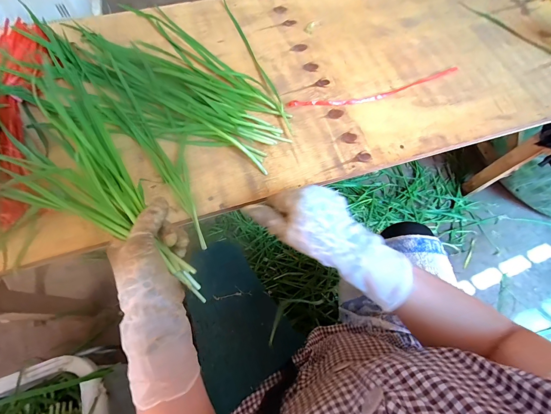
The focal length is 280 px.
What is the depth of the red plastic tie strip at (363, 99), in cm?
48.4
